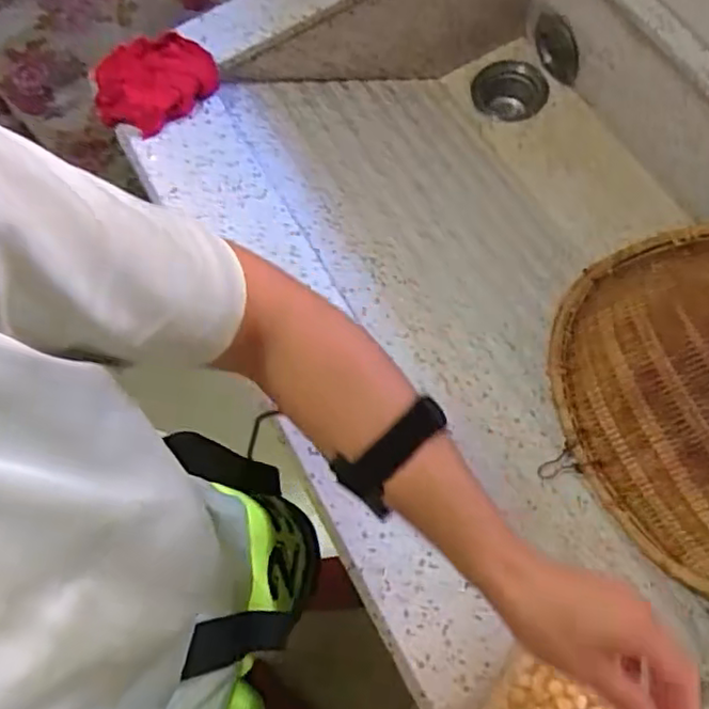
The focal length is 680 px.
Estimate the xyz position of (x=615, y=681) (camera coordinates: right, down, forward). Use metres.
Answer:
(0.141, 0.177, 0.369)

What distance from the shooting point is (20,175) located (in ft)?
0.871

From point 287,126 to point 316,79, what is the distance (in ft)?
0.332

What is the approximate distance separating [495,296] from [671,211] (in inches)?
10.12

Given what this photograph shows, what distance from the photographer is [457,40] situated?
924 millimetres

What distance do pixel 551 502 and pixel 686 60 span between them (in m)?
0.515

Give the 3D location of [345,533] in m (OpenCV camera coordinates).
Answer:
(-0.008, 0.151, 0.576)

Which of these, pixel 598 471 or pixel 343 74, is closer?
pixel 598 471

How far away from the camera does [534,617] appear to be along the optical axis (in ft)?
1.245

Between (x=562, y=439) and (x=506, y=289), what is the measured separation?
195 mm

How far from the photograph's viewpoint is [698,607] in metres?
0.604

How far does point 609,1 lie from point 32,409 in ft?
2.667

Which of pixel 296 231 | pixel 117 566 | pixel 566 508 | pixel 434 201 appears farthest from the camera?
pixel 434 201

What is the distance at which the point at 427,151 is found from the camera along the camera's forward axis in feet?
2.775

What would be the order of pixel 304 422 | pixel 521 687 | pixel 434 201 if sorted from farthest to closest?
pixel 434 201, pixel 521 687, pixel 304 422

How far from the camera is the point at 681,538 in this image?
0.627m

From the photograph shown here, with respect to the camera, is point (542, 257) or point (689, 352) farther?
point (542, 257)

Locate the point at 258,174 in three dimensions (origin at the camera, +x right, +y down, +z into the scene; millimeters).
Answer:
(-100, -188, 712)

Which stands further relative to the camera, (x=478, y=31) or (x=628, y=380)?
(x=478, y=31)

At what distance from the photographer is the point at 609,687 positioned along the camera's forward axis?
0.372 meters

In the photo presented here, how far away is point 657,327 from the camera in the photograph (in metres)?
0.685

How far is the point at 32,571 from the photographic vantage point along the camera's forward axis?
0.264m

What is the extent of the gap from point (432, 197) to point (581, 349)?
264 mm
